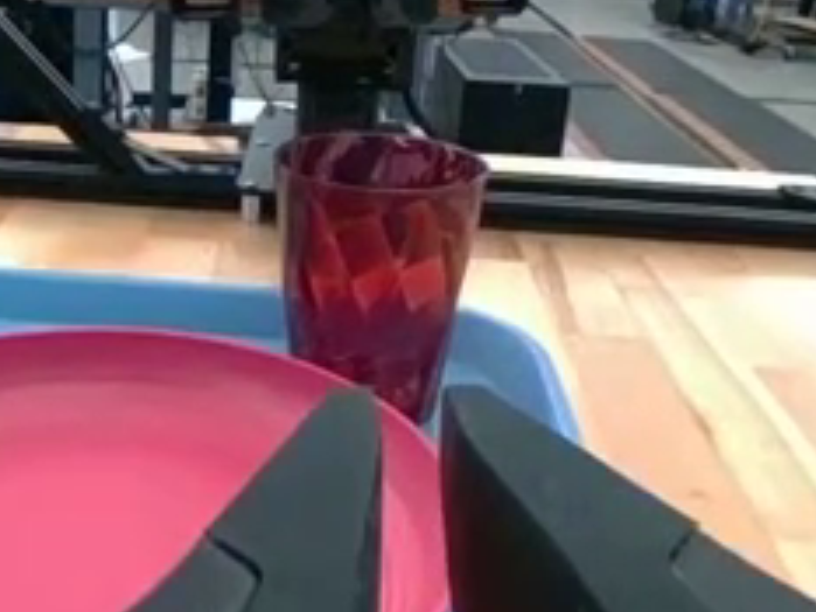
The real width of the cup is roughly 7 centimetres.
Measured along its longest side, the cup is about 11 centimetres.
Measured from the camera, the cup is 44 centimetres away.
